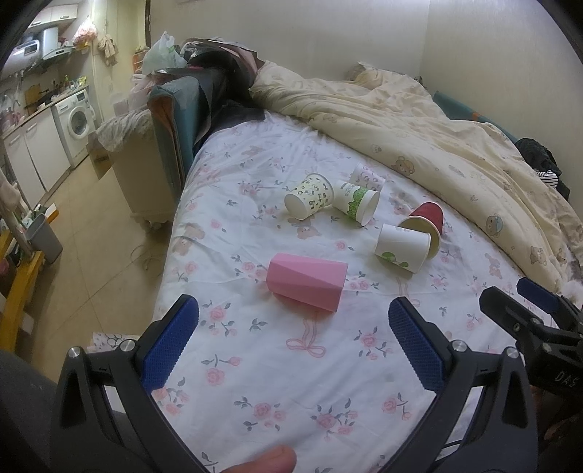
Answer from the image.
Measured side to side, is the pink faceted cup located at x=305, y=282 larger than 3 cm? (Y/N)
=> Y
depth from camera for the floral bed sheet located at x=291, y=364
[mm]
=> 228 mm
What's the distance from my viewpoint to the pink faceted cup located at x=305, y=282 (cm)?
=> 26.1 cm
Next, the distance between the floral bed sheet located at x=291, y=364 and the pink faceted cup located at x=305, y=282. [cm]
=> 10.0 cm
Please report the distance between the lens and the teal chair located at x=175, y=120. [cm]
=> 39.9 cm
